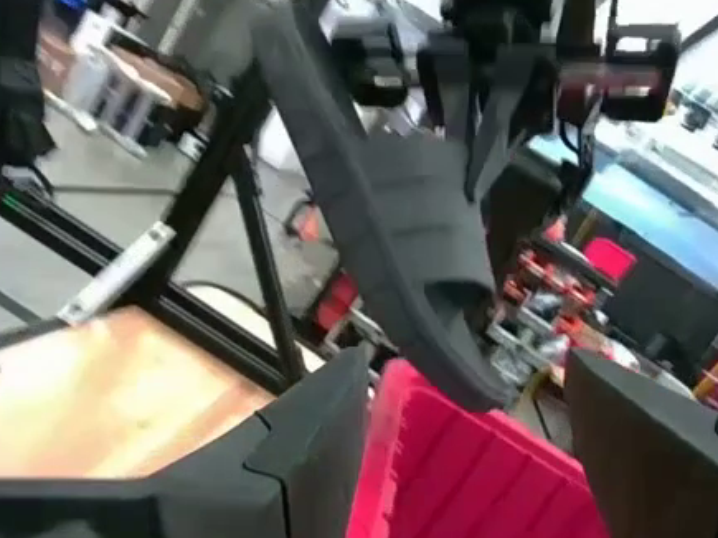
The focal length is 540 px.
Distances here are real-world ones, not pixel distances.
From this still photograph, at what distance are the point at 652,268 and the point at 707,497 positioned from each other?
536.3 cm

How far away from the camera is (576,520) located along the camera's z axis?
39.4 centimetres

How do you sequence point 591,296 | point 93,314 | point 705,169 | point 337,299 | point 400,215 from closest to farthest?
point 400,215 → point 93,314 → point 591,296 → point 337,299 → point 705,169

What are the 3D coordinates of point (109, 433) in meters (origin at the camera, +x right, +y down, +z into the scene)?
(-0.217, 0.145, 0.487)

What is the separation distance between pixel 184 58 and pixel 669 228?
4.95m

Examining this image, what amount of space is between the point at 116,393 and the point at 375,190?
0.43m

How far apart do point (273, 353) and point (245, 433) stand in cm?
65.1

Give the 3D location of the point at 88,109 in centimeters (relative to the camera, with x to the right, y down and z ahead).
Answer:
(-220.7, -130.9, 461.5)

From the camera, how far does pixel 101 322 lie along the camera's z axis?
637 millimetres

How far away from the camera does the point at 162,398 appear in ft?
1.86

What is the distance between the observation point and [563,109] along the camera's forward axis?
26.6 centimetres

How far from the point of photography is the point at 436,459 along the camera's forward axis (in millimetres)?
401

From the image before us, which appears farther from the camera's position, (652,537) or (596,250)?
(596,250)

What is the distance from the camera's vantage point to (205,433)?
555 mm

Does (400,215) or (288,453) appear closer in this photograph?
(288,453)

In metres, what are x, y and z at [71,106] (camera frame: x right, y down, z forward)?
(-2.321, -1.324, 4.584)

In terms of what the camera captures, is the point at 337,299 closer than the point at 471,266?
No

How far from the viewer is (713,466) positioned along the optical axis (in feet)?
0.18

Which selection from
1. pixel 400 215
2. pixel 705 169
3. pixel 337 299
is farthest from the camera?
pixel 705 169

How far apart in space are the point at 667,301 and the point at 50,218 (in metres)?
5.11

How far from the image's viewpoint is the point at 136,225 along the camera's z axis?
3.46 metres

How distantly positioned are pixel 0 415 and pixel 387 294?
38.6 cm

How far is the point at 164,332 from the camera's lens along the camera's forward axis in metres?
0.69
